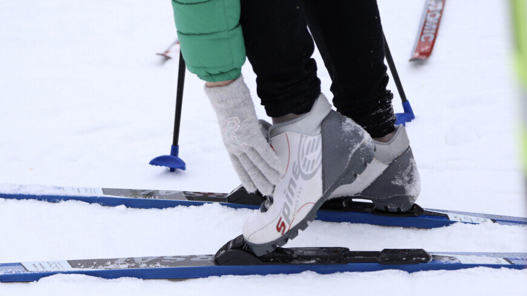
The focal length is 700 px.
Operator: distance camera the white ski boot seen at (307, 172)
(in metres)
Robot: 1.087 m
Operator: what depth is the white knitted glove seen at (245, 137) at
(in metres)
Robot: 1.021 m
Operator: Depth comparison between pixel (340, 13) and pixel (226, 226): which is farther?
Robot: pixel (226, 226)
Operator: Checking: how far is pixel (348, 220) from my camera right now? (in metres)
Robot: 1.287 m
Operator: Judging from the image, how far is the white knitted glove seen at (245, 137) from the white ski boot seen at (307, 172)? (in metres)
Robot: 0.127 m
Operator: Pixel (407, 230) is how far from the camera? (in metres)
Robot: 1.245 m
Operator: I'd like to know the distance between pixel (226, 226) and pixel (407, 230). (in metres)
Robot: 0.327 m
